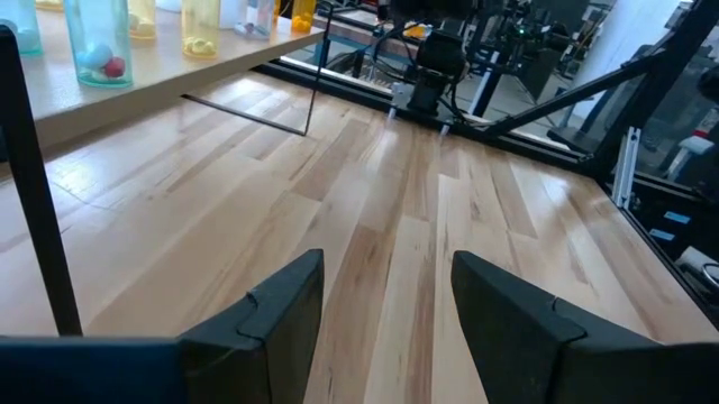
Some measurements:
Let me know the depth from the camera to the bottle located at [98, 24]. approx. 16.1 centimeters
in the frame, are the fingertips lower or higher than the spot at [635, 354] higher
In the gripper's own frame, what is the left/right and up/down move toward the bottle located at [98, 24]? left by 12.9 centimeters, up by 7.7 centimeters
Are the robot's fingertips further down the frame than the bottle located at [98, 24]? yes
